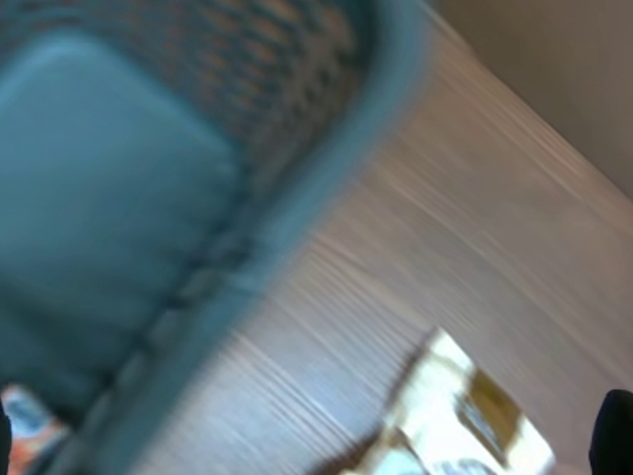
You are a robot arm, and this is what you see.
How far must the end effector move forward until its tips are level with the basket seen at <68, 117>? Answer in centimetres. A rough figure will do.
38 centimetres
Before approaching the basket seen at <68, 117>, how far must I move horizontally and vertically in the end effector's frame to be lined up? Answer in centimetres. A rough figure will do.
17 centimetres left / 4 centimetres down
